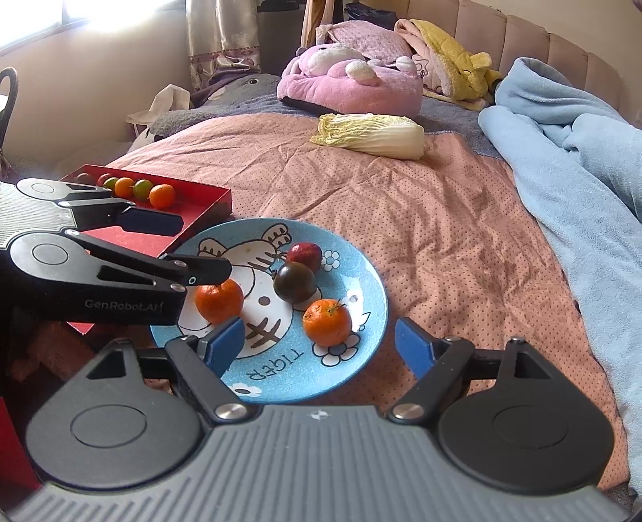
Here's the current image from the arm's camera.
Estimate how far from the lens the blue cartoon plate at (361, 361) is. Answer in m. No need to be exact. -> It's roughly 0.20 metres from the lens.
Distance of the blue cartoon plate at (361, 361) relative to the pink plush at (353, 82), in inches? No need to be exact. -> Just about 23 inches.
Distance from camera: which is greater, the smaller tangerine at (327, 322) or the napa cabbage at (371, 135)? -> The napa cabbage is deeper.
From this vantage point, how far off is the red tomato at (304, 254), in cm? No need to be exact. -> About 28 centimetres from the camera.
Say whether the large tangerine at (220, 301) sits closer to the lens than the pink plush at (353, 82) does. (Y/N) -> Y
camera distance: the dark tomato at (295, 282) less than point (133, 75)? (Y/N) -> Y
